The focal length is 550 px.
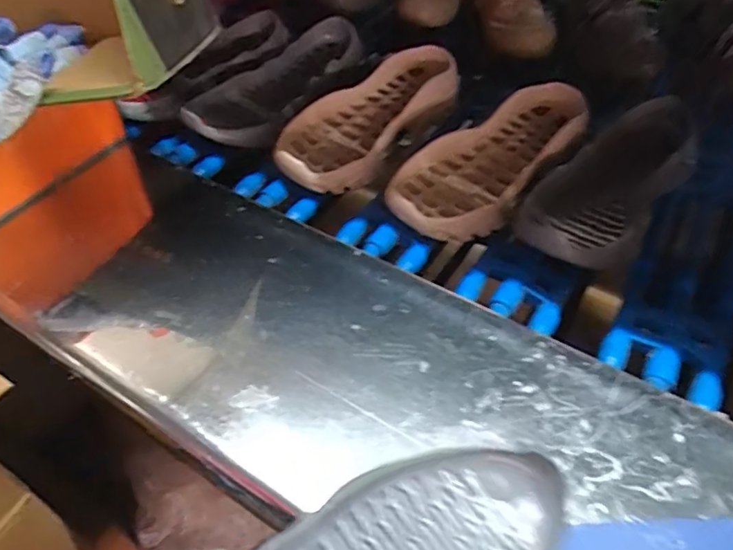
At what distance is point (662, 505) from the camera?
0.361 metres

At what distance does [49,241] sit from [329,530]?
0.404m

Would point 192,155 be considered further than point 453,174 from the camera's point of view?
Yes

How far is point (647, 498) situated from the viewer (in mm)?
364

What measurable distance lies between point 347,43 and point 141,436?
67.9cm

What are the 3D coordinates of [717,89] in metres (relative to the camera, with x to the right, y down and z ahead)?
(0.487, -0.257, 0.768)

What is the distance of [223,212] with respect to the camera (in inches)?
22.06

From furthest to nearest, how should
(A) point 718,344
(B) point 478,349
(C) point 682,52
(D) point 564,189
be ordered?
(C) point 682,52 → (D) point 564,189 → (A) point 718,344 → (B) point 478,349

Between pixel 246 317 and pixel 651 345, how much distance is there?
1.157ft

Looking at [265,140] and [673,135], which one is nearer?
[673,135]

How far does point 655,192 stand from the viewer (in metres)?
0.590

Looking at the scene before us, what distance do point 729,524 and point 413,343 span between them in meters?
0.238

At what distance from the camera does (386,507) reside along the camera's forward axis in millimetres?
341

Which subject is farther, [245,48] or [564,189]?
[245,48]

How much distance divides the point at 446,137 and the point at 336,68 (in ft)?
0.657

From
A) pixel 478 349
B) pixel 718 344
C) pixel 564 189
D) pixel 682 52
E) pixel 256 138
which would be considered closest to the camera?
pixel 478 349

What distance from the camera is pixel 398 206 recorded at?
546 mm

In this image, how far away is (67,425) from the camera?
33.25 inches

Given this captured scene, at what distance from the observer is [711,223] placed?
1.908ft

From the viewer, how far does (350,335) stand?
0.451 metres

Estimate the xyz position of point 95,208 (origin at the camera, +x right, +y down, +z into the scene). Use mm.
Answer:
(-271, -66, 546)

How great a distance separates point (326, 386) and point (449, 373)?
0.317 ft

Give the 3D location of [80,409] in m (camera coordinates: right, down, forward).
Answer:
(-0.440, 0.206, 0.838)
